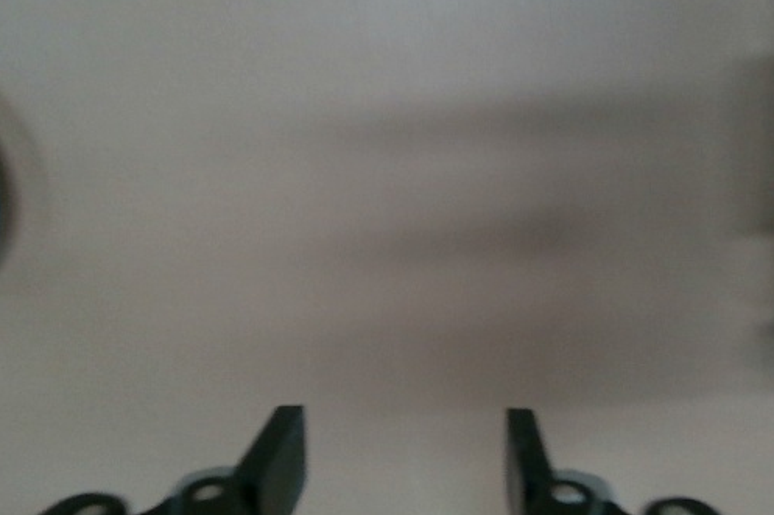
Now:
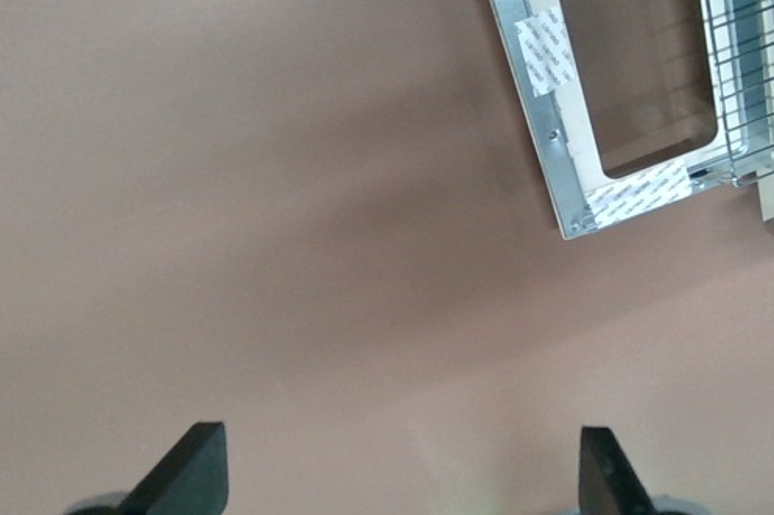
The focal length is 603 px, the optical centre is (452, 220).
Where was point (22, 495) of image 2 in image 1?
[60, 384]
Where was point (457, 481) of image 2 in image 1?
out of view
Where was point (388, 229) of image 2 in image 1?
[451, 249]
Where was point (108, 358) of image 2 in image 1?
[179, 284]
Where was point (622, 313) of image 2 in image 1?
[635, 399]
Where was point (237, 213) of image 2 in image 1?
[332, 194]
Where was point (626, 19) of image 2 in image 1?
[708, 130]
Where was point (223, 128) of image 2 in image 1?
[347, 119]
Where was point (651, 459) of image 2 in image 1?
out of view
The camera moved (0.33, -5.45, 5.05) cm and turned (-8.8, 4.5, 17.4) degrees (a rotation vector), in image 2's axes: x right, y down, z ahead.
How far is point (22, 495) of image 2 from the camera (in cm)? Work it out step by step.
In image 1: (60, 384)
Lens distortion: small
Without the rotation = (60, 384) rotated by (8.8, -4.5, -17.4) degrees = (64, 411)
Parallax in y = 411 - 495 = -84 px
Pixels from centre = 411 - 220 = 191 px
Depth = (focal length · move down - pixels from centre · move ahead) / parallax = (603 · (-5.45) - 191 · 5.05) / (-84) = (-3286.35 - 964.55) / (-84) = -4250.9 / (-84) = 50.6 cm
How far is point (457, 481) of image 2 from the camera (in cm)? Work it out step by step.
In image 1: out of view, so can't triangulate
Depth ≈ 58.9 cm
